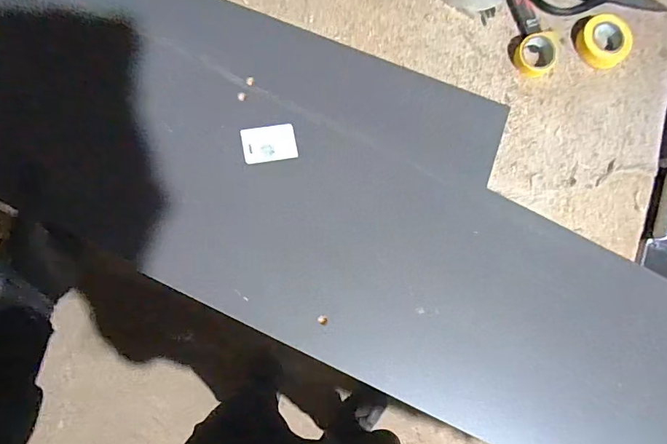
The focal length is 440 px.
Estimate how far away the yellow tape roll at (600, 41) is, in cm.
57.2
